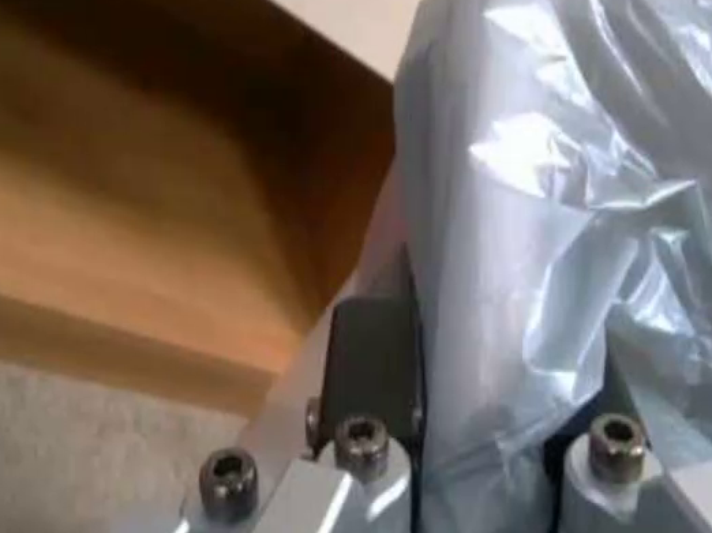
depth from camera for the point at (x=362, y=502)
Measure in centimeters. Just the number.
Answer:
9
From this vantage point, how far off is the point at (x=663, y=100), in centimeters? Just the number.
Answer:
11
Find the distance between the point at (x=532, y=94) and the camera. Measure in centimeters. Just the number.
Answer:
11
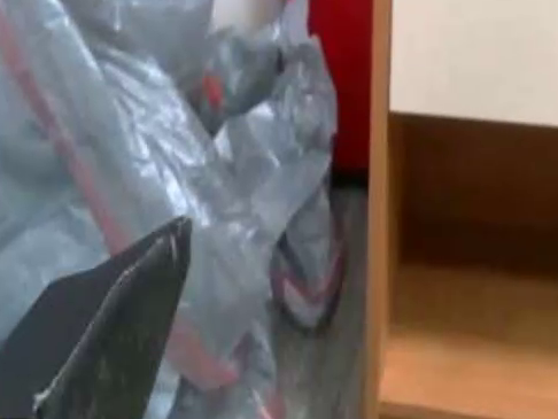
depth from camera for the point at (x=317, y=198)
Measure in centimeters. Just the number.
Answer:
74
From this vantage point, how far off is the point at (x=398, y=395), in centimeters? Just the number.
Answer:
51
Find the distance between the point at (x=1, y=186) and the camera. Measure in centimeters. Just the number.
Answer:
45
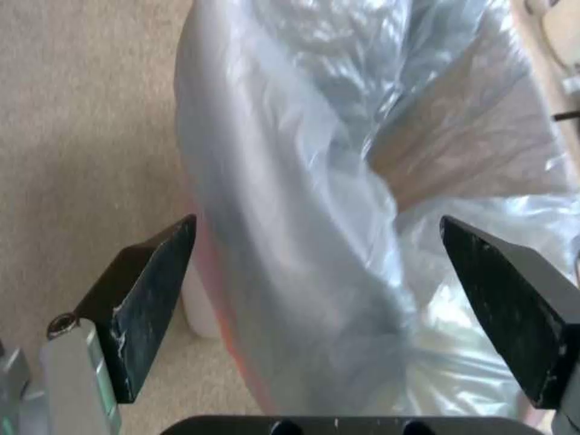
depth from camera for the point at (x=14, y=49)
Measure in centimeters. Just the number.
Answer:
31
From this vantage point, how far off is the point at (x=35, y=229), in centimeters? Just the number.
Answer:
29
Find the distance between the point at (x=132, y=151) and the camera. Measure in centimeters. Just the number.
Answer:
35
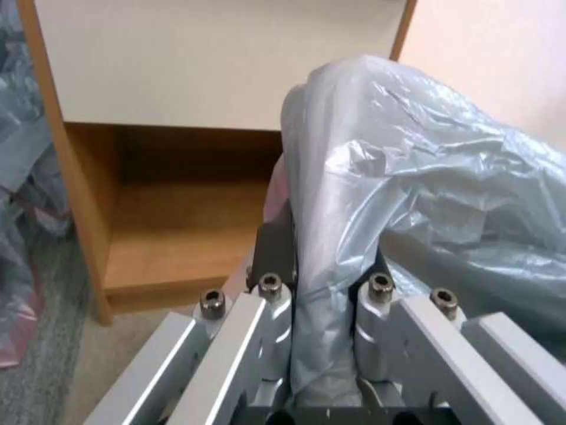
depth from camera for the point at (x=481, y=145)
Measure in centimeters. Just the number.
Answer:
13
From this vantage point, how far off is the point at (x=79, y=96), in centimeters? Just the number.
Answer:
29
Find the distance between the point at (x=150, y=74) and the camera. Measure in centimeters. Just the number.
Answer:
29
